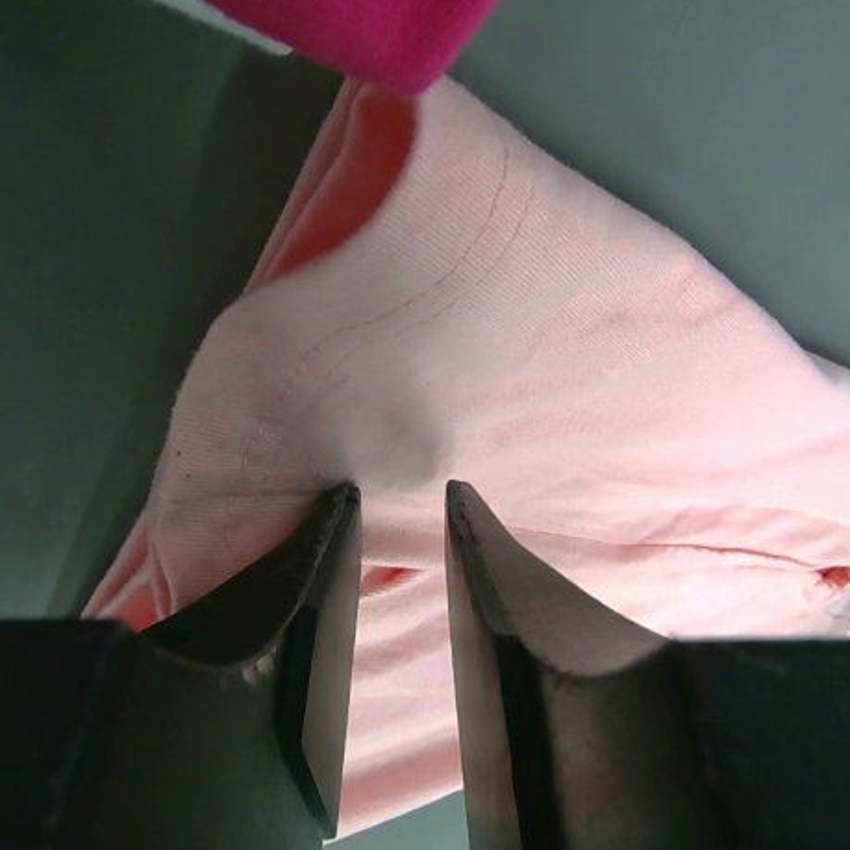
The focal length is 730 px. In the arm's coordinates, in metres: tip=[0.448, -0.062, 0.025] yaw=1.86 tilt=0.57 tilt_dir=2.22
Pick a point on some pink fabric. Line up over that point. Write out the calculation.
Pink fabric: at (387, 25)
Where the gripper would land: (395, 495)
Gap right in the picture ≈ -0.016 m
Gap up in the picture ≈ 0.094 m
Picture right, in the arm's axes = (cos(yaw), sin(yaw)) = (cos(1.86), sin(1.86)) = (-0.285, 0.958)
Picture up, in the arm's axes = (-sin(yaw), cos(yaw)) = (-0.958, -0.285)
Move = gap right × picture right + gap up × picture up = -0.016 × (-0.285, 0.958) + 0.094 × (-0.958, -0.285) = (-0.085, -0.042) m
Target = tip + move = (0.448, -0.062) + (-0.085, -0.042) = (0.363, -0.104) m
Length of the move = √((-0.085)² + (-0.042)²) = 0.095 m
Lined up before moving (within 0.02 m)? 0.095 ≥ 0.02, so no
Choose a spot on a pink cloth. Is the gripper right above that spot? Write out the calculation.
Pink cloth: at (456, 312)
Where the gripper would land: (395, 495)
Gap right in the picture ≈ 0.008 m
Gap up in the picture ≈ 0.046 m
Picture right, in the arm's axes = (cos(yaw), sin(yaw)) = (cos(1.86), sin(1.86)) = (-0.285, 0.958)
Picture up, in the arm's axes = (-sin(yaw), cos(yaw)) = (-0.958, -0.285)
Move = gap right × picture right + gap up × picture up = 0.008 × (-0.285, 0.958) + 0.046 × (-0.958, -0.285) = (-0.046, -0.005) m
Target = tip + move = (0.448, -0.062) + (-0.046, -0.005) = (0.402, -0.067) m
Length of the move = √((-0.046)² + (-0.005)²) = 0.046 m
Lined up (within 0.02 m)? 0.046 ≥ 0.02, so no
